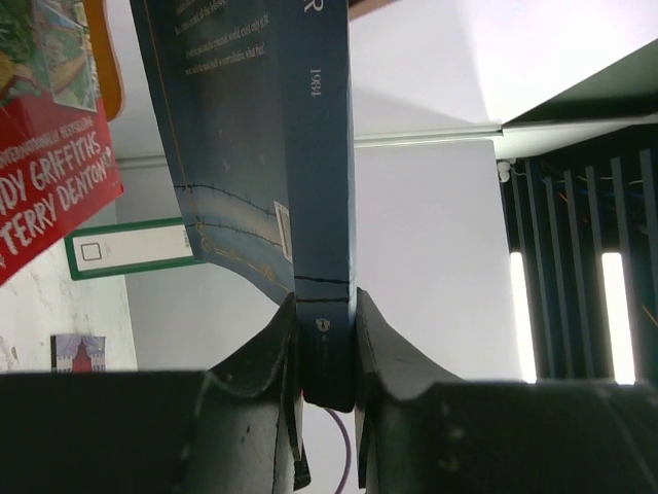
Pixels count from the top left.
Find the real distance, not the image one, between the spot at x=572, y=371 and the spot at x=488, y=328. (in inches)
About 70.0 in.
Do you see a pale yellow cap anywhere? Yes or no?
No.
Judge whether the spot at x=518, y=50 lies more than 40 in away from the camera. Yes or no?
No.
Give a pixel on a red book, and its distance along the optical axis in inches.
x=51, y=196, 5.8 in
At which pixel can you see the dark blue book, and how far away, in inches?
x=329, y=247, 4.0 in
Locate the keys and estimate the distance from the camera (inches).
Not in view.
